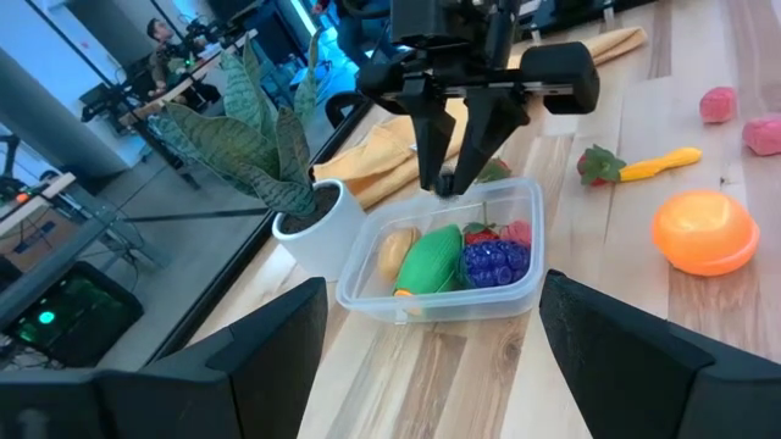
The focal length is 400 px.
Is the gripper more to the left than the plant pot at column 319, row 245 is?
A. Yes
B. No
B
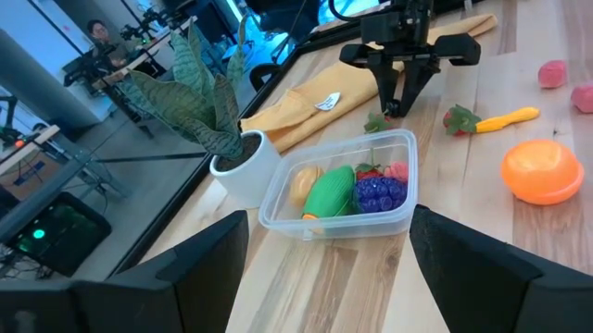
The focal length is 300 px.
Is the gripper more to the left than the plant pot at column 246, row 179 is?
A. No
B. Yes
A
